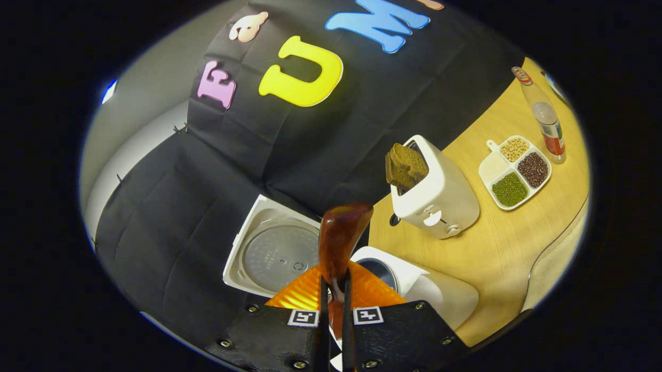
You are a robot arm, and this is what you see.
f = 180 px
Q: Tell me the distance from the viewpoint to the spot at pixel <452, 153>.
A: 447 mm.
Q: Tell me the distance from the viewpoint to the spot at pixel <365, 160>.
A: 723 mm.
Q: Tell me the distance from the viewpoint to the spot at pixel <248, 163>.
A: 890 mm.
Q: Tell me the distance from the viewpoint to the spot at pixel <439, 108>.
A: 467 mm.
Q: Tell me the distance from the viewpoint to the spot at pixel <402, 192>.
A: 335 mm.
Q: Tell me the distance from the viewpoint to the spot at pixel <408, 73>.
A: 424 mm.
Q: Tell me if the spot at pixel <281, 249> is nearer to the camera than 410 mm. True or false?
A: True.
